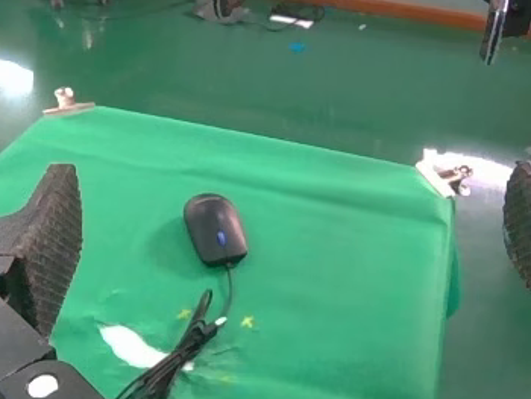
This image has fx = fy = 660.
### How wide is the small black oval mouse from the gripper's point of view? [cm]
6.0 cm

### Estimate the physical length of the small black oval mouse from the picture. [cm]
9.0 cm

